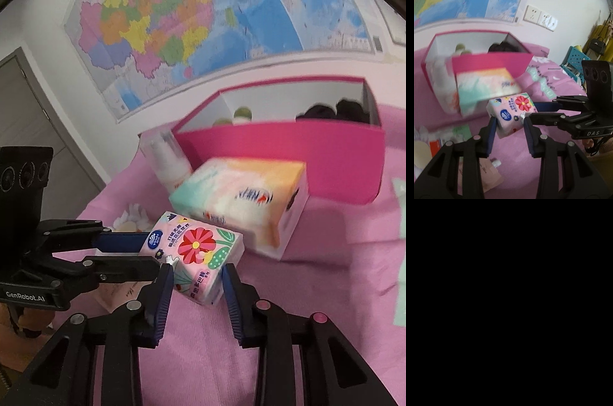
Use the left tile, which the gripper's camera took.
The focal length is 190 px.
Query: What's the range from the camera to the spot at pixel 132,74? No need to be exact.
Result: 482 mm
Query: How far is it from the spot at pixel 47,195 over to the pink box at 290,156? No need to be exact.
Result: 1493 mm
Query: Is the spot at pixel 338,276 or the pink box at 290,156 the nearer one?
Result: the spot at pixel 338,276
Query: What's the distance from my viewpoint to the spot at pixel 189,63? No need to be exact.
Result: 365 mm
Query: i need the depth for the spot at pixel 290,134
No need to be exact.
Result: 154 mm
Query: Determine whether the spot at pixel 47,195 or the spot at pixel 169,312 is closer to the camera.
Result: the spot at pixel 169,312
